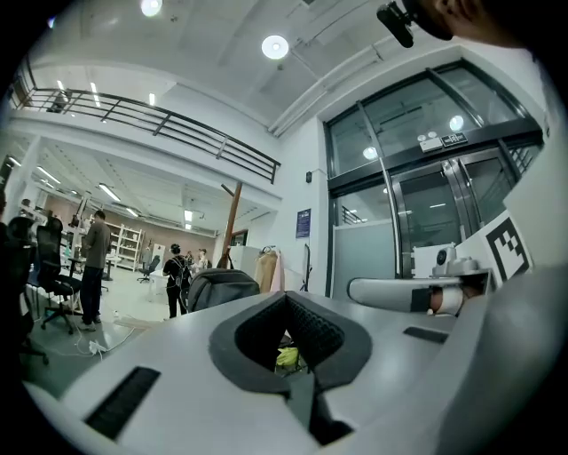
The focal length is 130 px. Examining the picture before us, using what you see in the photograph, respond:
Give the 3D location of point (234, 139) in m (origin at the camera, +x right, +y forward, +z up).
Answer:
(-1.073, 2.494, 1.906)

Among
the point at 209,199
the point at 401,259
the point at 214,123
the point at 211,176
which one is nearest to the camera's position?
the point at 401,259

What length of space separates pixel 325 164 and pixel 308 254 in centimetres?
178.0

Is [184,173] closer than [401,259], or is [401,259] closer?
[401,259]

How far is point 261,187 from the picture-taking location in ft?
8.304

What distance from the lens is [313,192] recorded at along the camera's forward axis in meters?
2.105

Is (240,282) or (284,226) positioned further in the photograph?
(284,226)

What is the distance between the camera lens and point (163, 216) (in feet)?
14.695

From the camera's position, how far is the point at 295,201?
94.78 inches

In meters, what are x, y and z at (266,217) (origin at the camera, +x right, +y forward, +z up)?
(-0.425, 3.175, 0.238)

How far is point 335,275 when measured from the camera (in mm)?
1861

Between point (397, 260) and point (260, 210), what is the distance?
9.527 ft

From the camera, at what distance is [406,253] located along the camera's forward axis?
1178mm

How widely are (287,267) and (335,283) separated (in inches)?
33.52

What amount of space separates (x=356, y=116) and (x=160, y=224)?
7.692 meters

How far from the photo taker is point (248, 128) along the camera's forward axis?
9.564 feet

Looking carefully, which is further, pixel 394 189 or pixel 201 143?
pixel 201 143

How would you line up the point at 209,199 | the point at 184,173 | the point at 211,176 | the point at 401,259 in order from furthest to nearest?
the point at 209,199
the point at 211,176
the point at 184,173
the point at 401,259

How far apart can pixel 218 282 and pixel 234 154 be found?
110.56 inches

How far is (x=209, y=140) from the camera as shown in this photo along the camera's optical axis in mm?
2212

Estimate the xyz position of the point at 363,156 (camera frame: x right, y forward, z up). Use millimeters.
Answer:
(1314, 1893, 1173)

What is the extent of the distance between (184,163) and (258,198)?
143.9 cm

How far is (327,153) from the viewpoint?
239.5cm
